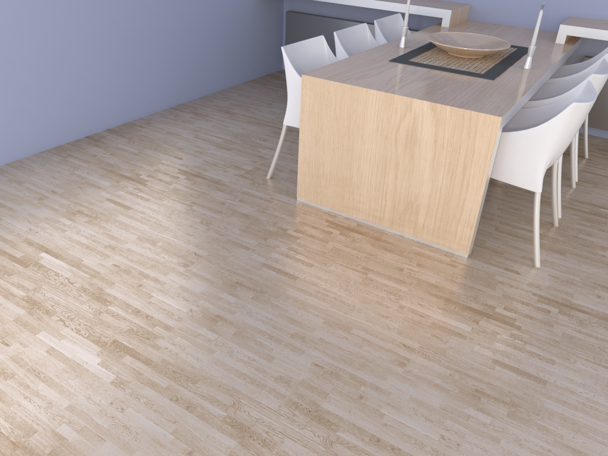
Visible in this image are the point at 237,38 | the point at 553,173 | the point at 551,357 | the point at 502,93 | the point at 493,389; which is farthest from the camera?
the point at 237,38

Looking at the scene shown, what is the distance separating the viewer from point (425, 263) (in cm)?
253

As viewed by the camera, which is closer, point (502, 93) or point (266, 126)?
point (502, 93)

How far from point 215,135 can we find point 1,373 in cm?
236

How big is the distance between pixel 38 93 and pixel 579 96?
3.10m

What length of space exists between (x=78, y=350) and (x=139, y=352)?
22cm

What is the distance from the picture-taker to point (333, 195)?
9.41 ft

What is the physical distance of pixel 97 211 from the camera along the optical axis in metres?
2.82

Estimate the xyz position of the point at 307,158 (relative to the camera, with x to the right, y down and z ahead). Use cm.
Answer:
(2, -38, 286)

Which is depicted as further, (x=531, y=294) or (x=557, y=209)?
(x=557, y=209)

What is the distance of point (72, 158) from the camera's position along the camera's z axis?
11.1 feet

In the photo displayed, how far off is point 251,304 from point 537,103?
188 cm

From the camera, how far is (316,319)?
84.6 inches

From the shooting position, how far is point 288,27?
5.16 m

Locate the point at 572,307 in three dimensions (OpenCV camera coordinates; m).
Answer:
(1.16, 0.35, 2.29)

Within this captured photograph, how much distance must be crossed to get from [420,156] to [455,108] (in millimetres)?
288

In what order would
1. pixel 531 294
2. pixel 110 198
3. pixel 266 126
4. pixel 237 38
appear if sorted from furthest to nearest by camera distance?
pixel 237 38, pixel 266 126, pixel 110 198, pixel 531 294

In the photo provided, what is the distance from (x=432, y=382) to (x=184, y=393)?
34.4 inches

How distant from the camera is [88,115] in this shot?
12.0 ft

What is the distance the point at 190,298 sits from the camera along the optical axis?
2.23 metres

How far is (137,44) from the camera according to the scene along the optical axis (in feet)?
12.6

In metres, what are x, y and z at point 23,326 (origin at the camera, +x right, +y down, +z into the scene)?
(-1.09, 0.38, 2.04)

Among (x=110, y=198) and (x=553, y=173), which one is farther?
(x=110, y=198)
